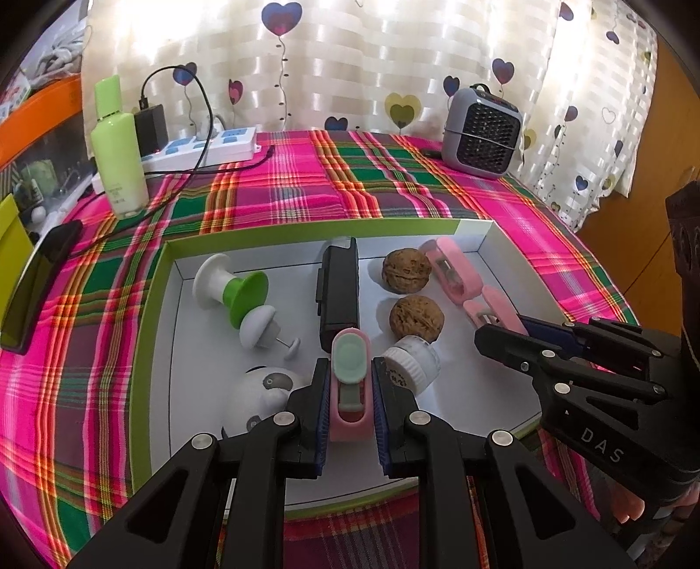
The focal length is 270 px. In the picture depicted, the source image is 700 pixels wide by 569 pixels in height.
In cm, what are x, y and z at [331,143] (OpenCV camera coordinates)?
(-2.6, -22.6, 34.8)

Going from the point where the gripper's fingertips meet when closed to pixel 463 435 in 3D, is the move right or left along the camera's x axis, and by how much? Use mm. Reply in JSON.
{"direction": "right", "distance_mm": 36}

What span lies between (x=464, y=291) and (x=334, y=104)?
1.322 ft

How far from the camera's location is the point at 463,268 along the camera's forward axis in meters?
0.167

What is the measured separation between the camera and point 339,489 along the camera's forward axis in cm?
9.9

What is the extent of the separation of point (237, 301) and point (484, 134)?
37.2 centimetres

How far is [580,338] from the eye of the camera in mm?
109

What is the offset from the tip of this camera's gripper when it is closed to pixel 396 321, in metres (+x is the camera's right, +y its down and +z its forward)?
(0.025, -0.022, 0.012)

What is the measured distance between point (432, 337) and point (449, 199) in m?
0.202

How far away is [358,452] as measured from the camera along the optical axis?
0.111 m

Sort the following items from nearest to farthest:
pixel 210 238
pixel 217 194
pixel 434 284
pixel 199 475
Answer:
pixel 199 475, pixel 210 238, pixel 434 284, pixel 217 194

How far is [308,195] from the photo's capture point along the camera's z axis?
23.4 centimetres

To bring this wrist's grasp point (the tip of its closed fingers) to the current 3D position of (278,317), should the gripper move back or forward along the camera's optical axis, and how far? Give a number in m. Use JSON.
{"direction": "forward", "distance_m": 0.021}

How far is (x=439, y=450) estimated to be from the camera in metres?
0.063

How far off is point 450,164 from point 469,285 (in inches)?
10.44

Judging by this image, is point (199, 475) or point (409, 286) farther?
point (409, 286)

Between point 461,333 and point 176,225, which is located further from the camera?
point 176,225

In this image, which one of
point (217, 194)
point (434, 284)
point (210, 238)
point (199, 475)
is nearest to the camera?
point (199, 475)

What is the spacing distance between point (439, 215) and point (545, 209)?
249 mm

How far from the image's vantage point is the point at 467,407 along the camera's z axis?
0.130 m

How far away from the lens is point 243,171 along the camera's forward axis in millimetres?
268

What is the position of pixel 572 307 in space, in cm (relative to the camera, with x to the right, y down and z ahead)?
(21.5, 0.9, 19.4)

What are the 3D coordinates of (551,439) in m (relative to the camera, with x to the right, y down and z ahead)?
(0.127, 0.089, 0.116)

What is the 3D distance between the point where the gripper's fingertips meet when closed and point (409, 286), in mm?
63

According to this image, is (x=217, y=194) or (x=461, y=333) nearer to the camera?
(x=461, y=333)

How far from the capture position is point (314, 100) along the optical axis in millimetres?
362
